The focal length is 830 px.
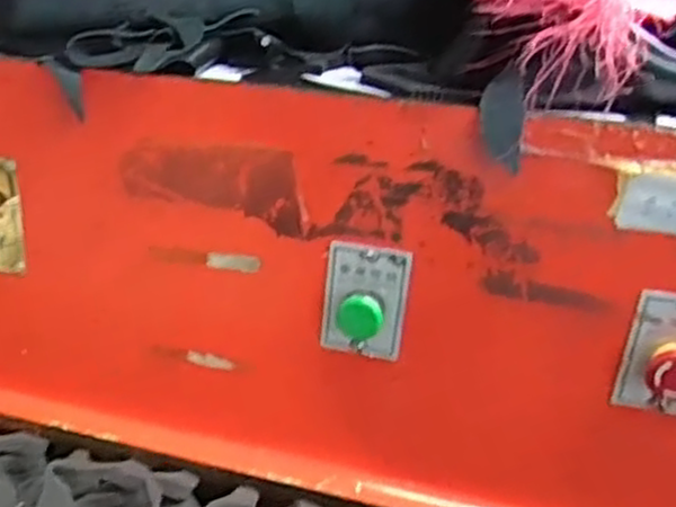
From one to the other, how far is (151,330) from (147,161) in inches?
6.29

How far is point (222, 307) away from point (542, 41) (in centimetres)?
31.4

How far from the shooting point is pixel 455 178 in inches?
22.72

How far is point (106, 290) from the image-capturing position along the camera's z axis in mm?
696

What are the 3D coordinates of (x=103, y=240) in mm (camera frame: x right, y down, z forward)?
(-195, -11, 675)

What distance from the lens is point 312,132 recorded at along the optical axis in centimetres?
58.6

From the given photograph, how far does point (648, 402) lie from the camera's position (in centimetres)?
61.1

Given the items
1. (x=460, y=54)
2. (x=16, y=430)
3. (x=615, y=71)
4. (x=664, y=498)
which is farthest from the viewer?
(x=16, y=430)

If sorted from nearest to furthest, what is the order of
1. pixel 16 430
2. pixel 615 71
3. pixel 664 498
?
pixel 615 71 < pixel 664 498 < pixel 16 430

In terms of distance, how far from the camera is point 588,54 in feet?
1.666

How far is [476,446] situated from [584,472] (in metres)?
0.081

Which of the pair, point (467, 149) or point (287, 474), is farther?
point (287, 474)

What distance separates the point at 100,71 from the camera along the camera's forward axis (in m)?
0.598

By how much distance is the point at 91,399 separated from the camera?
2.421 feet

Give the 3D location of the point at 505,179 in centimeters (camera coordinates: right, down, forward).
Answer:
(10.4, -4.6, 56.1)

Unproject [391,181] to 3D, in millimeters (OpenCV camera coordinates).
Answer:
(35, -49, 591)

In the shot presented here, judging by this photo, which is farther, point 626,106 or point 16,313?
point 16,313

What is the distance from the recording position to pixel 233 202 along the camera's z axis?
62.1 cm

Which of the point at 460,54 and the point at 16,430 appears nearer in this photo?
the point at 460,54

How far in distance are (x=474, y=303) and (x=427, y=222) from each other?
76 mm

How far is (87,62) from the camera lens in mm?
604

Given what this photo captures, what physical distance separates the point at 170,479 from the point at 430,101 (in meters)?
0.382

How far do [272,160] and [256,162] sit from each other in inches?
0.49
